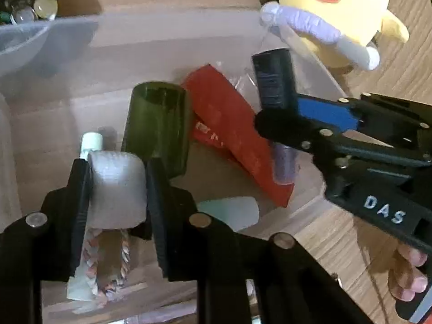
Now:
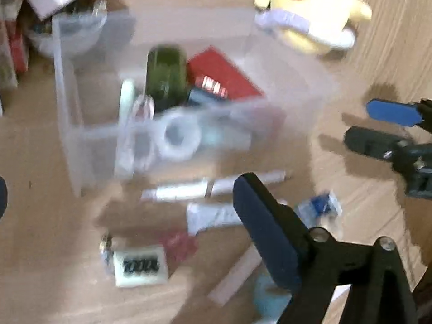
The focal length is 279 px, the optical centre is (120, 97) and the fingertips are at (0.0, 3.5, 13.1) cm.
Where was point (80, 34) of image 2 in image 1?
[10, 49]
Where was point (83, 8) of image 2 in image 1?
out of view
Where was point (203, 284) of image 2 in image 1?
out of view
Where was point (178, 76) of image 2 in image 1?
[175, 132]
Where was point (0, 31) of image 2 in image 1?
out of view
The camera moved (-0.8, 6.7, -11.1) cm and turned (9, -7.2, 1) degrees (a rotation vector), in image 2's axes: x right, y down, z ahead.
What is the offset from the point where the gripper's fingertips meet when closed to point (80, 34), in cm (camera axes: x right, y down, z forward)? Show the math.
In image 1: (10, 49)
Lens distortion: small
Without the rotation = (10, 49) rotated by (-9, 7.2, -1) degrees = (50, 96)
Parallax in y = 96 - 34 = 62 px
Pixels from centre = 96 - 97 = -1 px
Depth = (focal length · move down - pixels from centre · move ahead) / parallax = (279 · 6.7 - (-1) · (-11.1)) / 62 = (1869.3 - 11.1) / 62 = 1858.2 / 62 = 30.0 cm
Right of the camera ≈ -4.3 cm
Down from the camera ≈ -7.0 cm
Offset = (right, down, depth) - fingertips = (-4.3, -7.0, 30.0) - (0.0, 3.5, 13.1) = (-4.3, -10.5, 16.9) cm
Between the fingers? no
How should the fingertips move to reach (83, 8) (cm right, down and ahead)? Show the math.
In image 1: out of view, so can't triangulate
Estimated depth ≈ 32.9 cm
Right of the camera ≈ -4.6 cm
Down from the camera ≈ -11.0 cm
Offset = (right, down, depth) - fingertips = (-4.6, -11.0, 32.9) - (0.0, 3.5, 13.1) = (-4.6, -14.5, 19.8) cm
Between the fingers? no
